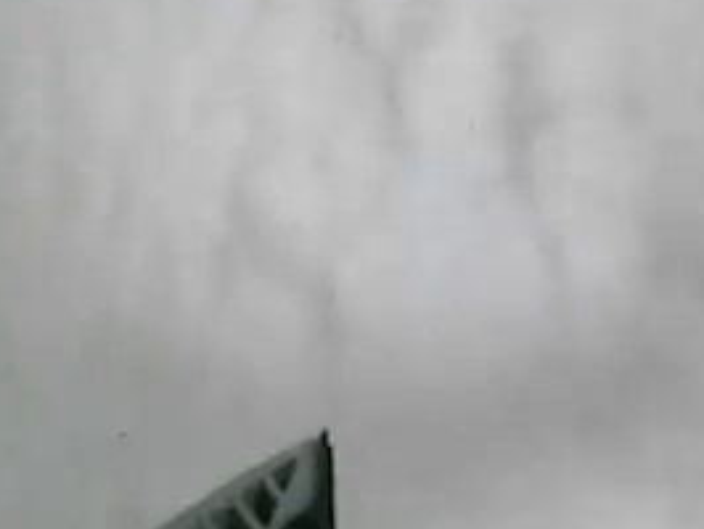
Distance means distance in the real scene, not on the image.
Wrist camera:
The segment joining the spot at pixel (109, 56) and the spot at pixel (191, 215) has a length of 2.4 centimetres.
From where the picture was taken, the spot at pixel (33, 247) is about 15.9 centimetres away.
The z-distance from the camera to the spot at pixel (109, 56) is 15.8 centimetres.
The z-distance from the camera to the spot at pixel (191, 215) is 15.5 centimetres.
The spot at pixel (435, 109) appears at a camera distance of 15.0 centimetres.
